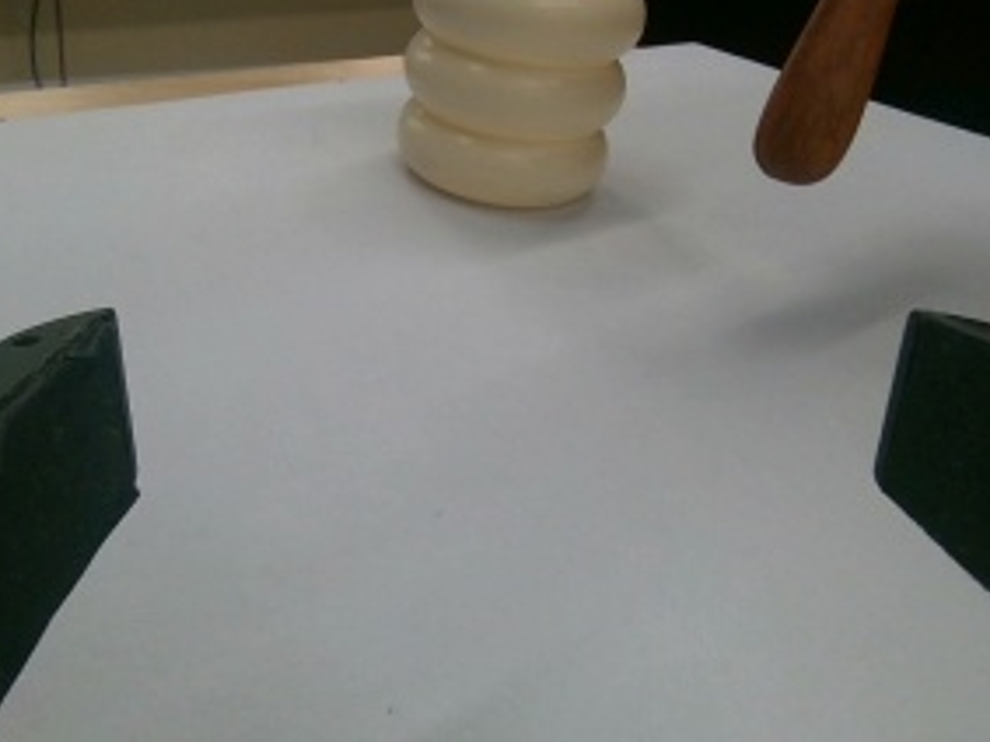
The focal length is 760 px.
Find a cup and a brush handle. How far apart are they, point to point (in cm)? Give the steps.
Cup: pixel (522, 71), depth ≈ 31.8 cm
Brush handle: pixel (837, 50), depth ≈ 24.3 cm
Difference in the image plane ≈ 9.4 cm
Depth difference = 31.8 - 24.3 = 7.5 cm
Total distance = √(difference in the image plane² + depth difference²) = √(9.4² + 7.5²) = 12.0 cm
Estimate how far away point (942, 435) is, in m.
0.084
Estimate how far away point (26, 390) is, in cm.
7.2
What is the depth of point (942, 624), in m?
0.186
